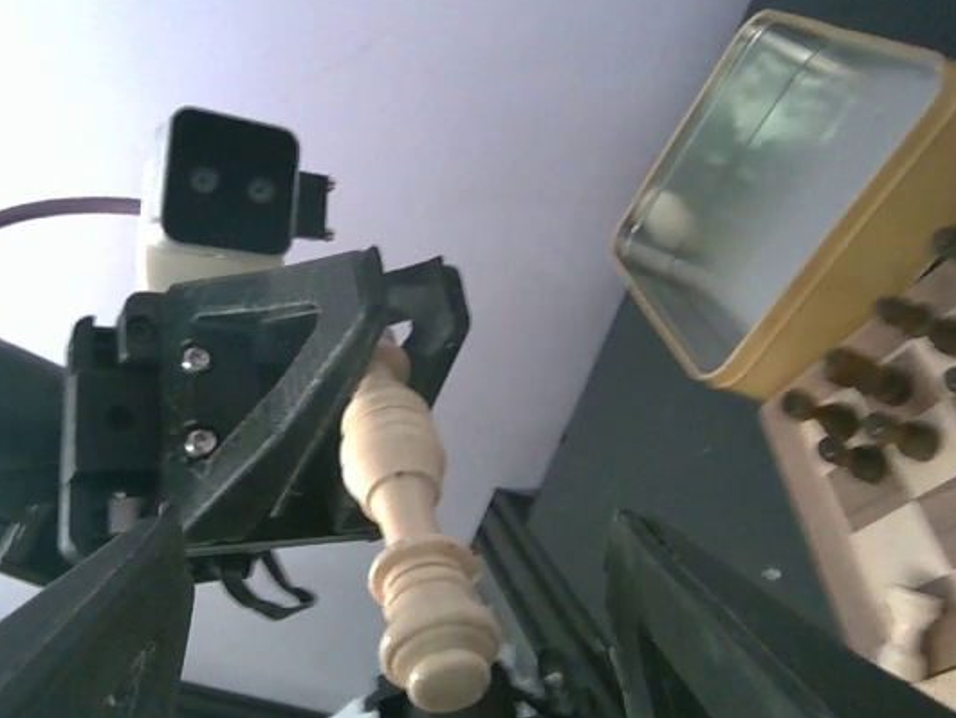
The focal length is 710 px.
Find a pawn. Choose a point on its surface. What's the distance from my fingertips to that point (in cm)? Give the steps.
Where the fingertips would meet: pixel (399, 552), depth ~ 9.6 cm
Pawn: pixel (913, 439), depth ~ 27.4 cm
Ahead = object depth - fingertip depth = 27.4 - 9.6 = 17.8 cm
Right of the fingertips ~ 20.7 cm
Down from the fingertips ~ 1.9 cm
Total distance = sqrt(ahead**2 + right**2 + down**2) = sqrt(17.8**2 + 20.7**2 + 1.9**2) = 27.4 cm
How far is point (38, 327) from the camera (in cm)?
61.8
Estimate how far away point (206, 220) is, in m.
0.215
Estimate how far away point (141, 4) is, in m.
0.576
